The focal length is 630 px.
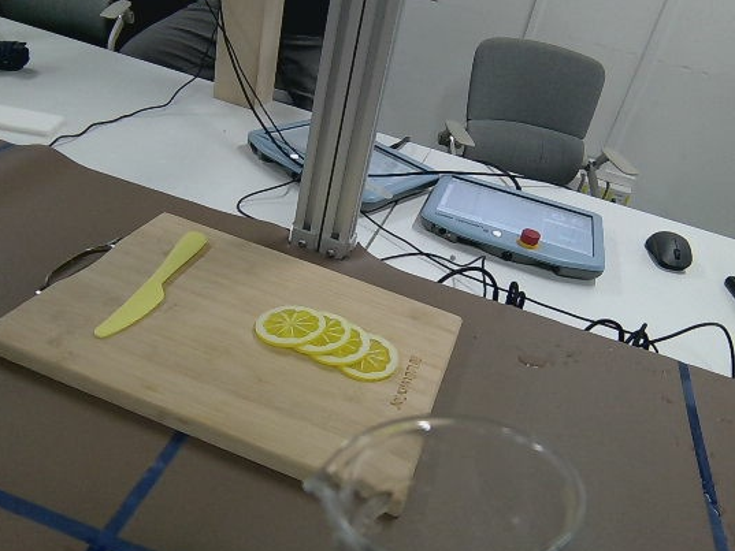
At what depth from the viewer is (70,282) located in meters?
0.541

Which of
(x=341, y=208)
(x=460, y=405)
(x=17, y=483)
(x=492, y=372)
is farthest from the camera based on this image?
(x=341, y=208)

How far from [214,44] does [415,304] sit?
114.7cm

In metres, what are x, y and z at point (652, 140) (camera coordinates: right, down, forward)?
(1.078, -0.513, 2.370)

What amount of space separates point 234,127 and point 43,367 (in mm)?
828

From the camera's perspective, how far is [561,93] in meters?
1.990

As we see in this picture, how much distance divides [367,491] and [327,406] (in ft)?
1.087

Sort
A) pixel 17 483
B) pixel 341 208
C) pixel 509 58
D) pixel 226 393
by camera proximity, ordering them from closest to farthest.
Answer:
pixel 17 483
pixel 226 393
pixel 341 208
pixel 509 58

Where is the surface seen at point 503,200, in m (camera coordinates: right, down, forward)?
(0.238, -0.132, 1.106)

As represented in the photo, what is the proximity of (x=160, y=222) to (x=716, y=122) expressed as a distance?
2264 millimetres

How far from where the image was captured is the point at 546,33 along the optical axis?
2.285 meters

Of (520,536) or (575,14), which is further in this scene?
(575,14)

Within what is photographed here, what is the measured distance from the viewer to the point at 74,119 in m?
1.104

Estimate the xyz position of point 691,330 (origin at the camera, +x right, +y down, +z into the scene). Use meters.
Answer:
(0.477, 0.081, 0.916)

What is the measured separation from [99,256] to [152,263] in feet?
0.203

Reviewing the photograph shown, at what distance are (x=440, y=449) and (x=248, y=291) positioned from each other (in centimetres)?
44.0

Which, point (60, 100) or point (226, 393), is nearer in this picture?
point (226, 393)

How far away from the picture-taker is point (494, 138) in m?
1.983

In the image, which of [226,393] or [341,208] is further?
[341,208]

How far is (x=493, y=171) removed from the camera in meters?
1.248

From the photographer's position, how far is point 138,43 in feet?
4.941

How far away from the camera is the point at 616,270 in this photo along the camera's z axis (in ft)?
3.375

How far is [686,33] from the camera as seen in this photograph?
2.167 m
